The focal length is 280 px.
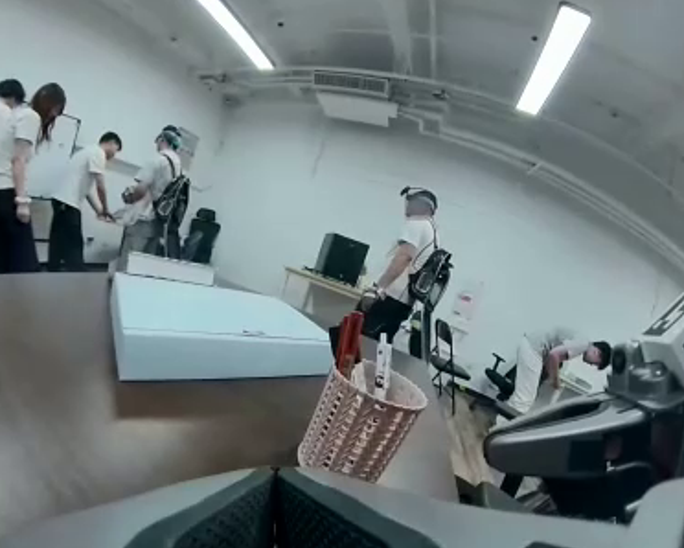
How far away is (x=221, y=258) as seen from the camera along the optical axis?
4.204 m

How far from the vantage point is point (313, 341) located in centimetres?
41.0

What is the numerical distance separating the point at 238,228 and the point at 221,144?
160.7 cm

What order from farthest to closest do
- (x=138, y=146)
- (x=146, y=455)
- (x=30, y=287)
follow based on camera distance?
1. (x=138, y=146)
2. (x=30, y=287)
3. (x=146, y=455)

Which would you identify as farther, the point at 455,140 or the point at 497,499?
the point at 455,140

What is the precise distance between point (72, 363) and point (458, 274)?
12.296 feet

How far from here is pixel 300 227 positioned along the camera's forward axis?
3.983 meters

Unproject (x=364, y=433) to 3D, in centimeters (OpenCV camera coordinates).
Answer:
(2.2, 11.8, 19.1)

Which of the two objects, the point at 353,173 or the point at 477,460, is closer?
the point at 477,460

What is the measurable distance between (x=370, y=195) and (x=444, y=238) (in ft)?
3.562

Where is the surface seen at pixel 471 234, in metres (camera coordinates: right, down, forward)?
(1.616, -0.518, 3.530)

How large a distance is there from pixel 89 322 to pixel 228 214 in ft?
14.225

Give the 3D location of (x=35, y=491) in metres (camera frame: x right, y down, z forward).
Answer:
(-0.177, 0.124, 0.067)

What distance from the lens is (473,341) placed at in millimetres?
3401

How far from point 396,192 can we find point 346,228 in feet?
2.645

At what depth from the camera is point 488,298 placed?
3.419 m

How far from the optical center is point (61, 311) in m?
0.275

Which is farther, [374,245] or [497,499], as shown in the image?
[374,245]

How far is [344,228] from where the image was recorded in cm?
385.3

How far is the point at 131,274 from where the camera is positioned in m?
0.366

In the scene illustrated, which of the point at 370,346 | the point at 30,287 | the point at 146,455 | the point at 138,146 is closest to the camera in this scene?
the point at 146,455

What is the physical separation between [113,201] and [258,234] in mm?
2086

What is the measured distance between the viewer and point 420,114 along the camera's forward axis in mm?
3223
